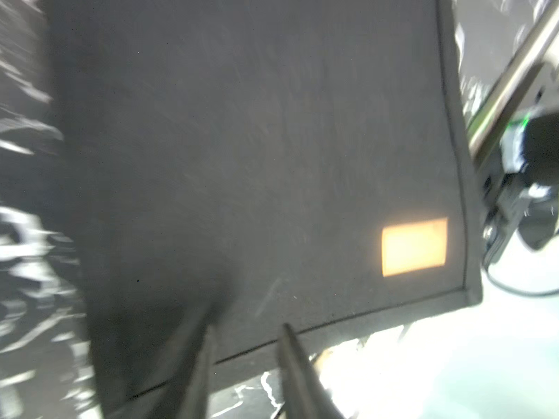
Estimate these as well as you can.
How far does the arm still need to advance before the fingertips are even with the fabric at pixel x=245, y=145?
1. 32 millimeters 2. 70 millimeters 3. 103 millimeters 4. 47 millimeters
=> 2
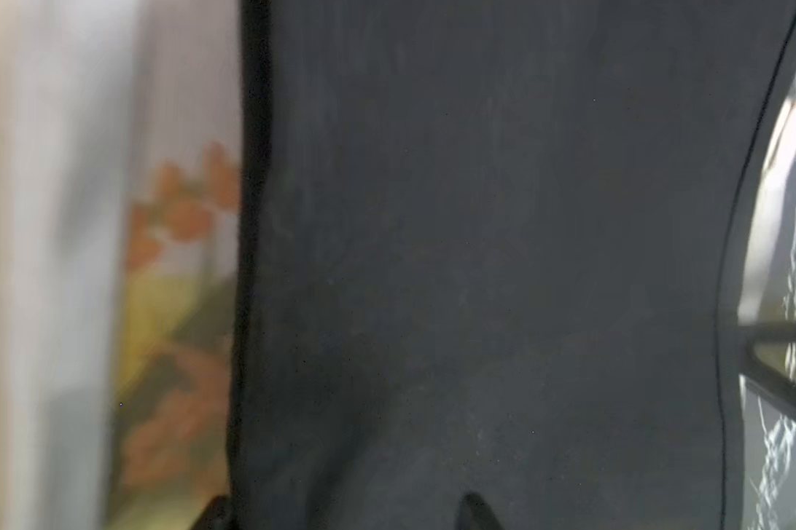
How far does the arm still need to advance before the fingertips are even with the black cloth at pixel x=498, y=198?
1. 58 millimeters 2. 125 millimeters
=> 1
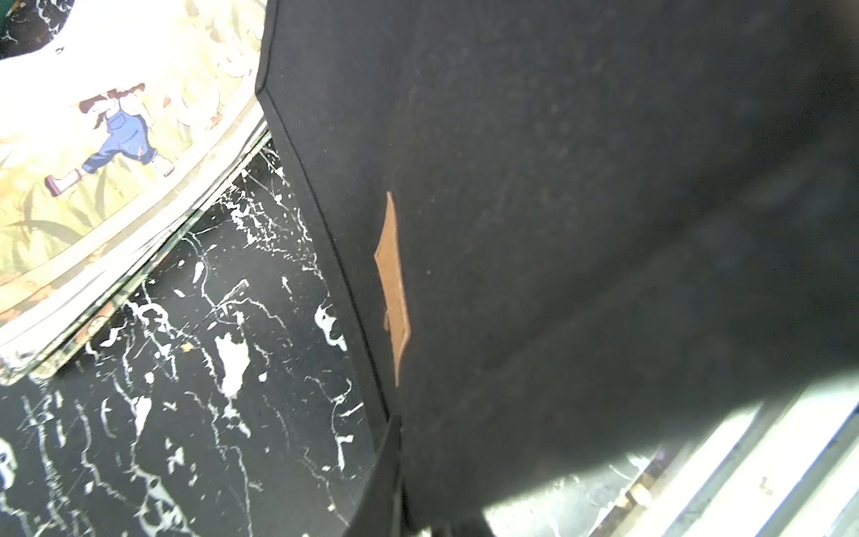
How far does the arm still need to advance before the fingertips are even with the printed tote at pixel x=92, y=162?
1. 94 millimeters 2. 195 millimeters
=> 2
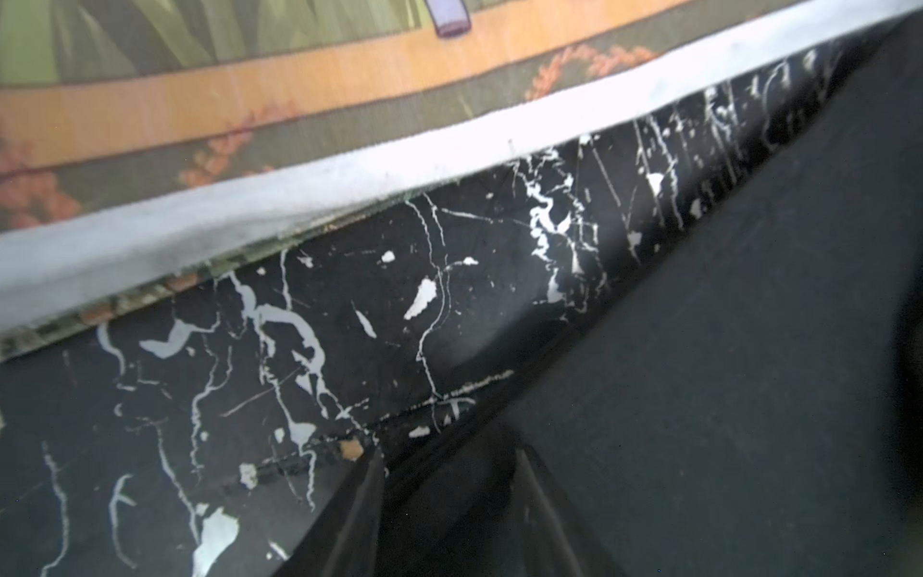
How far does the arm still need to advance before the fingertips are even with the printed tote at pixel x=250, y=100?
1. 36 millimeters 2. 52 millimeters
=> 1
